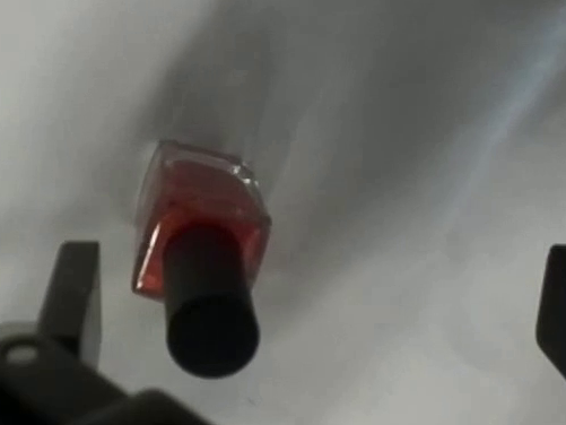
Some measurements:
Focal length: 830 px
sensor-to-red nail polish bottle at (203, 218) distance	17.6 centimetres
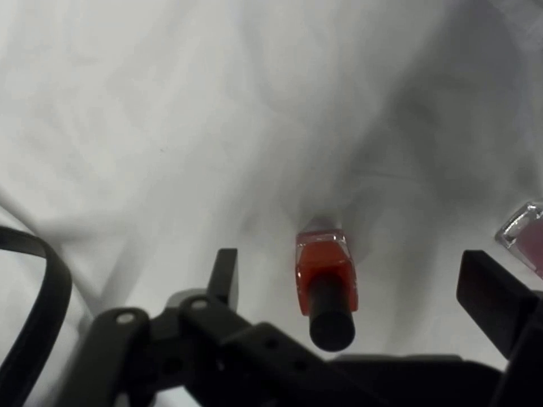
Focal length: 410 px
sensor-to-spot at (198, 161) distance	22.2 centimetres
